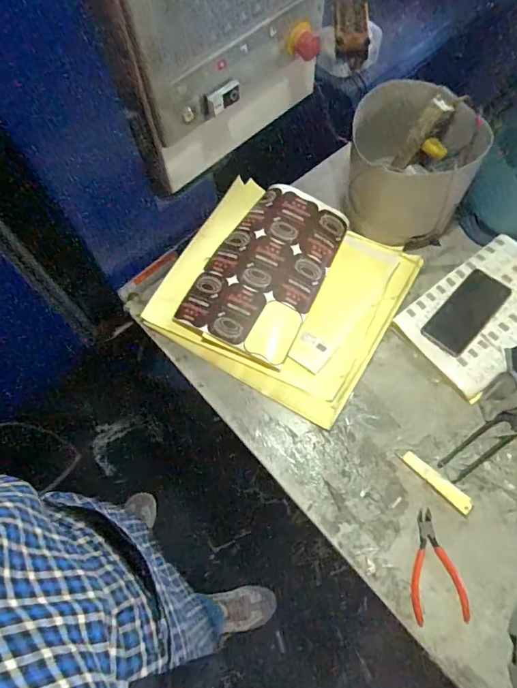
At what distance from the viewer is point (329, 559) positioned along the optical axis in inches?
48.48

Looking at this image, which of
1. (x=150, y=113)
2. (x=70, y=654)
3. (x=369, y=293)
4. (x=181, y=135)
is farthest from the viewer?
(x=369, y=293)

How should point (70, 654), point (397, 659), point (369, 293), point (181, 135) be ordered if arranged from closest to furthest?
point (70, 654), point (181, 135), point (369, 293), point (397, 659)

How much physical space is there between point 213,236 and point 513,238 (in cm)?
57.3

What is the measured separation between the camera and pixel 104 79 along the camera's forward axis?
0.517 m

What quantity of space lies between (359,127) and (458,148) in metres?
0.182

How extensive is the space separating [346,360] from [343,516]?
0.254 metres

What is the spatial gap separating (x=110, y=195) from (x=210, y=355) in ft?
1.006

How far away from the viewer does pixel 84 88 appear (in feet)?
1.720

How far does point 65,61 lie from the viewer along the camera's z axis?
18.88 inches

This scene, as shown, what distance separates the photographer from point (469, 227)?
0.914m

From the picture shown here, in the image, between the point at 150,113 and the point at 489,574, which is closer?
the point at 150,113

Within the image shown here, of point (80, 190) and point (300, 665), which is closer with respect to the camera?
point (80, 190)

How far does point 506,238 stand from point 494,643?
0.664 m

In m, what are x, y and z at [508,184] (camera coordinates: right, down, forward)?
(0.477, -0.304, 0.876)

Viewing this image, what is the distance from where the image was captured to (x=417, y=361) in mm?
801

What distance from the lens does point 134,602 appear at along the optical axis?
1.359 feet

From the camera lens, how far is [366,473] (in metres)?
0.728

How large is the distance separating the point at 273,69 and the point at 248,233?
0.266 m

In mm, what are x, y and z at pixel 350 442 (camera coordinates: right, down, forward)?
(150, 161, 750)

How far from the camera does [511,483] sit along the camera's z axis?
2.347 ft

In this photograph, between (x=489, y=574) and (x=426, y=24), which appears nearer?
(x=489, y=574)

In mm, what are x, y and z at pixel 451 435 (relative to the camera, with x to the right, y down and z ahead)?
(316, 150, 749)
